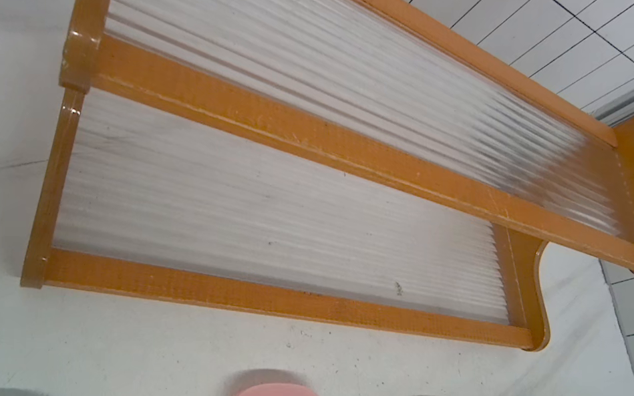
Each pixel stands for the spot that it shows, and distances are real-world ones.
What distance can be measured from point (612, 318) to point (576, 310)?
0.281 feet

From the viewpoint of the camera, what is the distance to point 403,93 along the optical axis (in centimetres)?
30.4

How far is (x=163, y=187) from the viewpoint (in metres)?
0.332

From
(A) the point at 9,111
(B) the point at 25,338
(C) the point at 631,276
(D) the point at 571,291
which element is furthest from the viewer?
(C) the point at 631,276

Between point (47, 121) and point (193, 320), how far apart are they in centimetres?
16.5

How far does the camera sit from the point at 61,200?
287mm

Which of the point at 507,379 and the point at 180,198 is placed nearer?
the point at 180,198

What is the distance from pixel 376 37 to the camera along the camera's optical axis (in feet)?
0.997

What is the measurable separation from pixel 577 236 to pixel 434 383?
0.591 ft

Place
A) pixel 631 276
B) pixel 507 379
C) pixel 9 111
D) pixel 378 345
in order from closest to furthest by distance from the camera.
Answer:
pixel 9 111
pixel 378 345
pixel 507 379
pixel 631 276

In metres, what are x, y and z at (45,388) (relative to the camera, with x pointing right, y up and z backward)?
(-0.157, -0.103, -0.250)

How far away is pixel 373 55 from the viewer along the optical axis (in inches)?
11.75

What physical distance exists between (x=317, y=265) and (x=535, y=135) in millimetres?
207

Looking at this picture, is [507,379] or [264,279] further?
[507,379]

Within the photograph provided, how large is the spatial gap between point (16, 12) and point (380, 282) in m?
0.356

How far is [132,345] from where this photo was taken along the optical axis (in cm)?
28.5

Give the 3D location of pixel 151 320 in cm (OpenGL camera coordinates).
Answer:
(-11.2, -7.8, -29.8)

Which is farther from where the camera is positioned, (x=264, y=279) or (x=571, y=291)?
(x=571, y=291)

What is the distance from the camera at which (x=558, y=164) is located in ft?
1.259

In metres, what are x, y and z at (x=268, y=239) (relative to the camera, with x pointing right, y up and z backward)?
(-0.039, -0.033, -0.367)

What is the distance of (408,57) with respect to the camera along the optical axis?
1.043 ft

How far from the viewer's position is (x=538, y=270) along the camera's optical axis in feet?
1.699

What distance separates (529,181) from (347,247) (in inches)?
6.17
